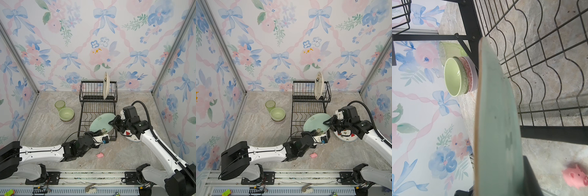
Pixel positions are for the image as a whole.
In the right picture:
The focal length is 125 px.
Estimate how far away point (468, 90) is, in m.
0.398
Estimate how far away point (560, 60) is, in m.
0.233
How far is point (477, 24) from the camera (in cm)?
35.4
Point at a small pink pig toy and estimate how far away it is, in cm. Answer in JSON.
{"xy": [576, 175], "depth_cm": 23.9}
